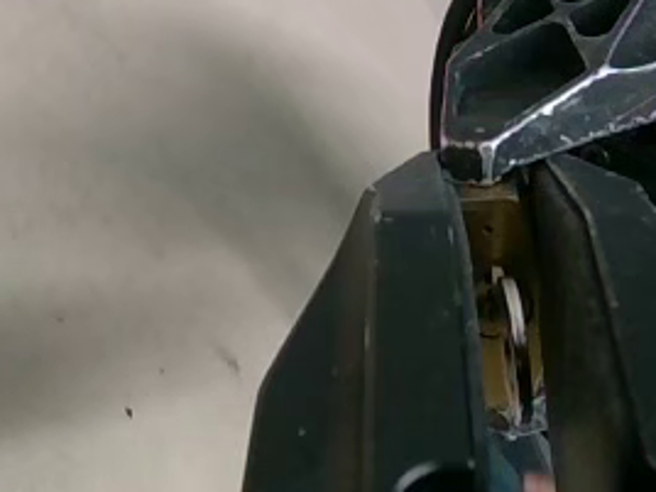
Please tell me the depth of the surface at (348, 62) as seen from the camera. Measure in centimeters. No need to be exact.
38 centimetres
What's the depth to the surface at (493, 201) (centimeters)? No need to be exact.
9 centimetres
How far from the camera would you say the surface at (209, 378) is (centimeters)? No need to be exact.
22 centimetres
Distance between the surface at (348, 62) and the surface at (454, 236) please
Measure in centimeters. No need to be exact.
31 centimetres
I want to know how far the surface at (493, 201) is from the surface at (108, 101). Measure in centimeters. No need to be exact.
15 centimetres
